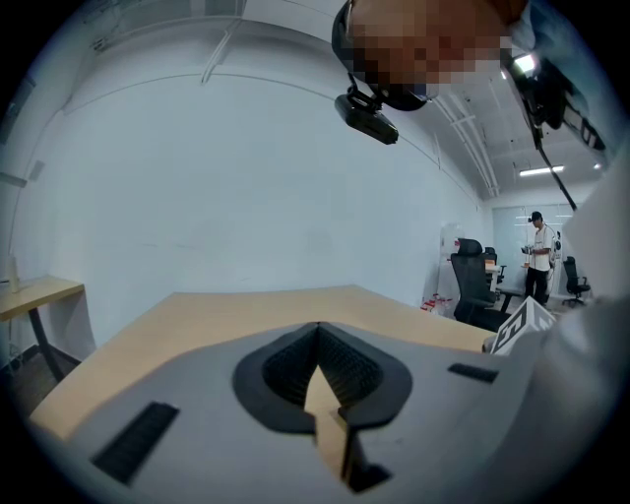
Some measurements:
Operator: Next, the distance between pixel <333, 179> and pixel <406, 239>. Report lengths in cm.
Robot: 75.7cm
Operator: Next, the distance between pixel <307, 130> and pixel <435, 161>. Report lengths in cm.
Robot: 156.8cm
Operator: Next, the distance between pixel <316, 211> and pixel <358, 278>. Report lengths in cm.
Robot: 49.1cm
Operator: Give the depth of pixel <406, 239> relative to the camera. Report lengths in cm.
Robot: 108.3cm
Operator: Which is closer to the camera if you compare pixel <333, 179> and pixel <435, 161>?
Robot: pixel <333, 179>
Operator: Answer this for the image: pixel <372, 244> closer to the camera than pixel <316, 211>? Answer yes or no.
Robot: no
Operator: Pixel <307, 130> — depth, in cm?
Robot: 69.9cm
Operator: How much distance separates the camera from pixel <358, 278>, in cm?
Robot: 91.4cm
